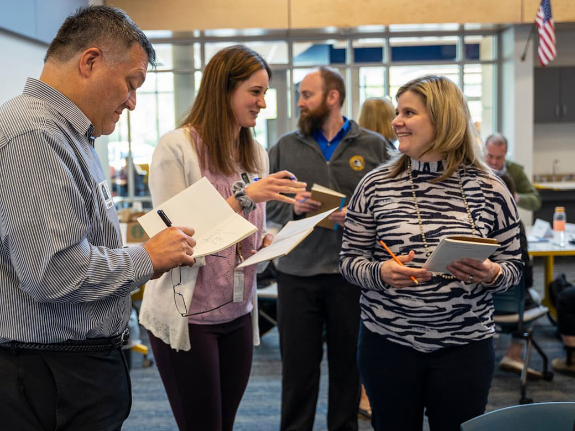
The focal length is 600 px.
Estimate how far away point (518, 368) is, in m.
4.066
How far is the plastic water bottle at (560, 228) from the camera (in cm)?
461.7
